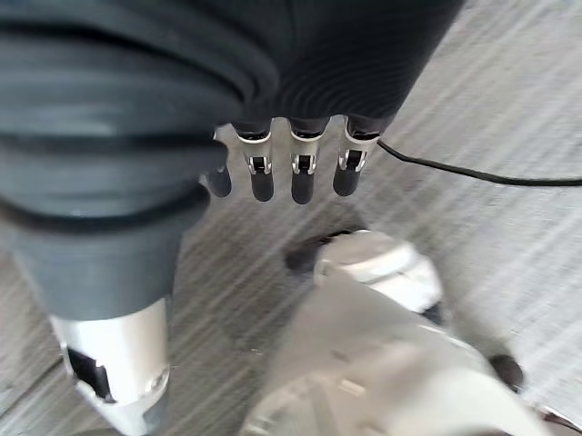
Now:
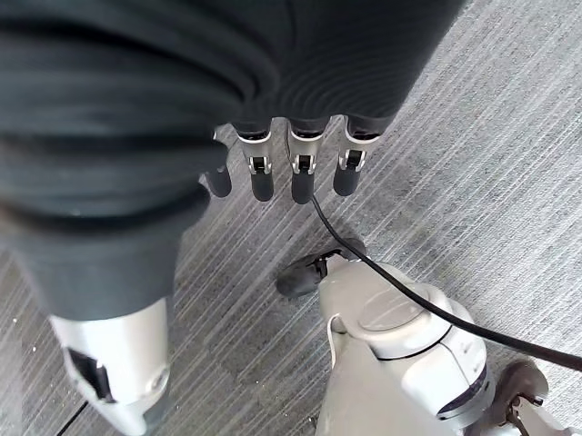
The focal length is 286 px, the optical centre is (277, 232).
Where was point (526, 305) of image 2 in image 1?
[511, 303]
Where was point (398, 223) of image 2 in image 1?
[403, 216]
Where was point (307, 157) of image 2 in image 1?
on the gripper
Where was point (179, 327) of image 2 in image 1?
[188, 289]
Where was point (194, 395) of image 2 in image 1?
[191, 356]
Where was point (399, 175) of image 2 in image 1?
[407, 172]
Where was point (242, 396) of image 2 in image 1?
[237, 362]
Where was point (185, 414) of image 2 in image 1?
[180, 374]
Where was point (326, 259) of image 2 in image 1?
[334, 237]
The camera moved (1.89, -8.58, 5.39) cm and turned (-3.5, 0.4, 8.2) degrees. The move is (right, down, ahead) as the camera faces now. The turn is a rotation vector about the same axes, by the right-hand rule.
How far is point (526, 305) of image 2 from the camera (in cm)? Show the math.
Same point in image 1: (511, 303)
Lens distortion: small
Corrected for the turn = (511, 303) rotated by (3.5, -0.4, -8.2) degrees = (512, 251)
Disparity in y = 251 - 305 = -54 px
Pixels from centre = 251 - 232 = 19 px
Depth = (focal length · move down - pixels from centre · move ahead) / disparity = (286 · (-8.58) - 19 · 5.39) / (-54) = (-2453.88 - 102.41) / (-54) = -2556.29 / (-54) = 47.3 cm
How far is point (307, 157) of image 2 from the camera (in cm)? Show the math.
Same point in image 1: it moves with the camera, so can't triangulate
Estimated depth ≈ 16.9 cm
